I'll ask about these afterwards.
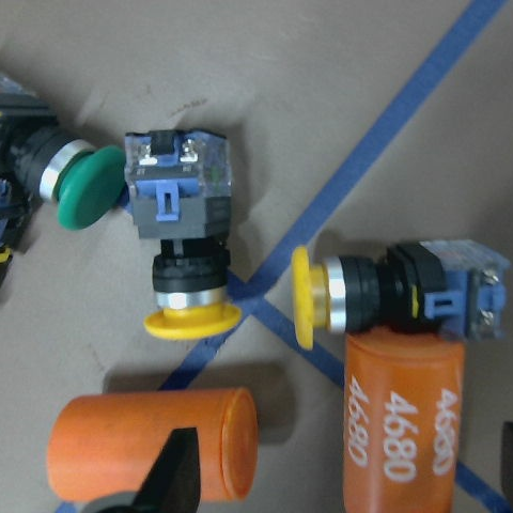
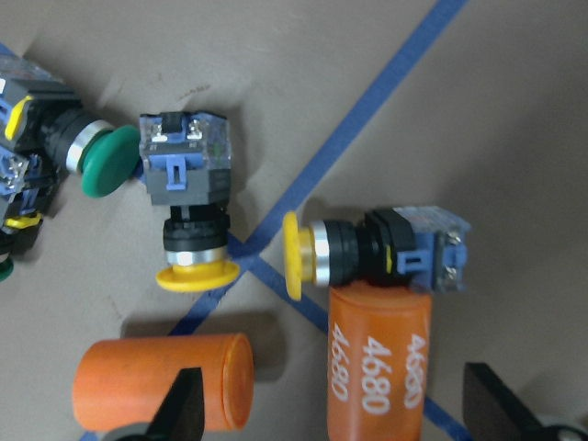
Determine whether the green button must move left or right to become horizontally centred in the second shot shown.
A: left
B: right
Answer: B
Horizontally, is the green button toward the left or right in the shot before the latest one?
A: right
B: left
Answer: B
